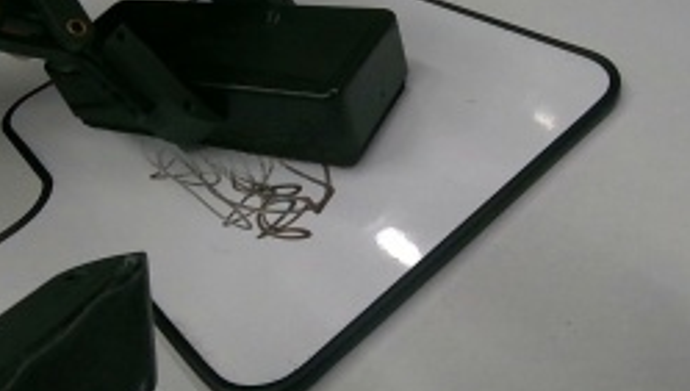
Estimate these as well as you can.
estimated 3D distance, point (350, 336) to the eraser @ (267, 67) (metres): 0.09
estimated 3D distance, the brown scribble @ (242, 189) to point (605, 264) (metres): 0.11
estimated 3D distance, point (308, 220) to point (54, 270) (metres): 0.08
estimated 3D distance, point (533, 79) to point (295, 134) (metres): 0.08
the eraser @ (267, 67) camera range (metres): 0.19
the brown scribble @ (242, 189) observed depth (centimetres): 20
